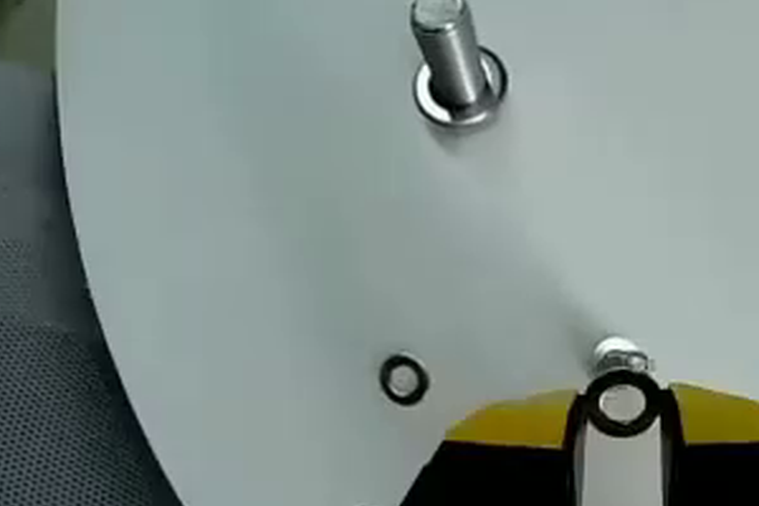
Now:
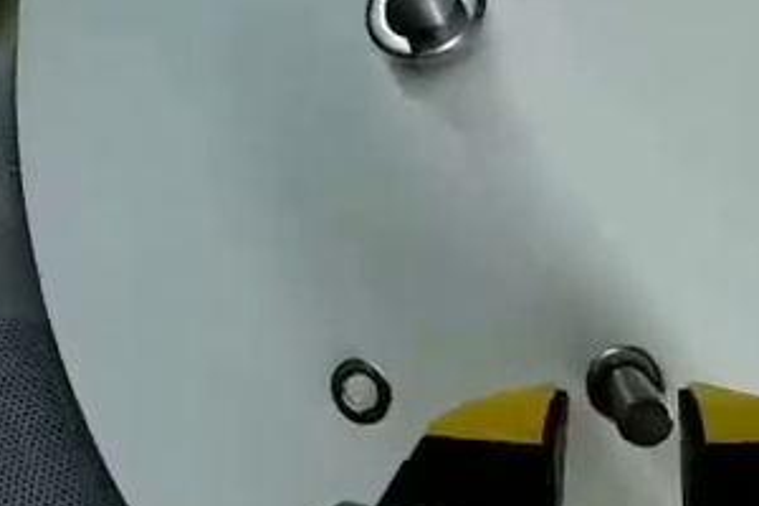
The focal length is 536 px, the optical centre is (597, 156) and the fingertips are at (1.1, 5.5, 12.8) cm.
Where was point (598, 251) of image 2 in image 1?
[598, 277]
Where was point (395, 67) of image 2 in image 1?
[432, 129]
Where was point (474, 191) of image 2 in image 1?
[498, 231]
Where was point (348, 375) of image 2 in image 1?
[393, 367]
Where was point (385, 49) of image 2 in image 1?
[426, 115]
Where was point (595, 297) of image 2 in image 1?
[600, 310]
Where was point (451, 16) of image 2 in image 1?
[481, 94]
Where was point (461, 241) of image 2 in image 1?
[488, 267]
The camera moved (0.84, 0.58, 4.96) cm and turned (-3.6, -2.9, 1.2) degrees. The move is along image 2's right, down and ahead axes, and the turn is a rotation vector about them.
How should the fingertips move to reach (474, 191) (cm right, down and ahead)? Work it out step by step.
Match in image 1: (498, 231)
Lens distortion: small
Without the rotation = (498, 231) rotated by (3.6, 2.9, -1.2) degrees = (528, 198)
Shift in x = 528 - 474 = 54 px
Pixels from centre = 528 - 597 = -69 px
Depth = (focal length * move right - pixels from centre * move ahead) / shift = (536 * 0.84 - (-69) * 4.96) / 54 = (450.24 - (-342.24)) / 54 = 792.48 / 54 = 14.7 cm
Right of the camera = (x - centre x) * depth / focal length = (474 - 597) * 14.7 / 536 = -3.4 cm
Down from the camera = (y - centre y) * depth / focal length = (191 - 156) * 14.7 / 536 = 1.0 cm
Offset = (right, down, depth) - fingertips = (-3.4, 1.0, 14.7) - (1.1, 5.5, 12.8) = (-4.5, -4.5, 1.9) cm
Would the fingertips close on that exact spot? no
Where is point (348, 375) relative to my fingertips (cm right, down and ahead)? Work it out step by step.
Match in image 1: (393, 367)
Lens distortion: too large to triangulate
Depth by eye ~ 13.4 cm
Right of the camera ~ -7.2 cm
Down from the camera ~ 6.3 cm
Offset = (right, down, depth) - fingertips = (-7.2, 6.3, 13.4) - (1.1, 5.5, 12.8) = (-8.3, 0.8, 0.6) cm
Would the fingertips close on that exact spot? no
